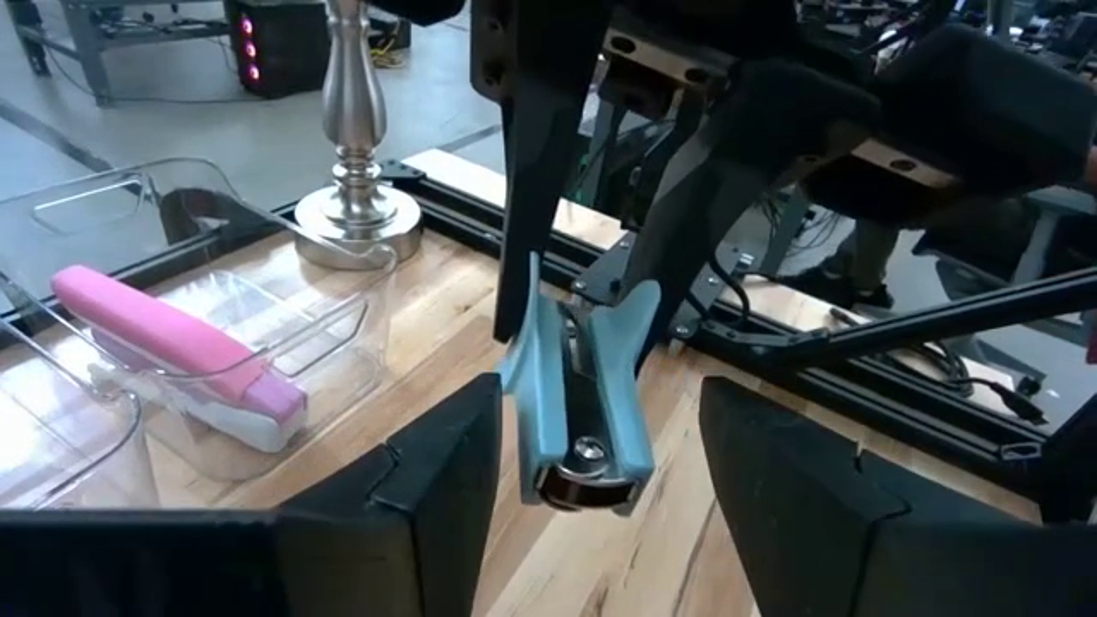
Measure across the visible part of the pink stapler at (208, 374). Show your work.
Real span ≈ 18.3 cm
Edges: (51, 280), (298, 428)
Apparent span = √((298 - 51)² + (428 - 280)²) = 288 px
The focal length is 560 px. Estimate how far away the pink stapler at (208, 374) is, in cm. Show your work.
Depth = focal length × real span / apparent span = 560 × 18.3 / 288 = 35.6 cm
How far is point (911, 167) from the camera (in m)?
0.144
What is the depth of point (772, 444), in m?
0.078
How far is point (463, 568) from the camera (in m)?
0.077
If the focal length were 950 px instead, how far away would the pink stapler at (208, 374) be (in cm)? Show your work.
Depth = focal length × real span / apparent span = 950 × 18.3 / 288 = 60.4 cm
